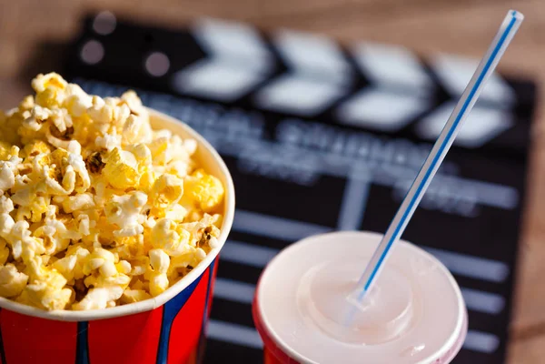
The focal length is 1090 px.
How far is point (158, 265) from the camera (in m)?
0.407
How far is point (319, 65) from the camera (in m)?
0.627
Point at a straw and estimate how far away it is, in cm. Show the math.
Pixel: (438, 152)
Edge pixels: (356, 297), (517, 13)
Apparent size = √((517 − 356)² + (297 − 13)²) = 326 px
True size ≈ 12.5 cm
Depth = focal length × true size ÷ apparent size = 1090 × 12.5 ÷ 326 = 41.8 cm
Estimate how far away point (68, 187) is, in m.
0.410
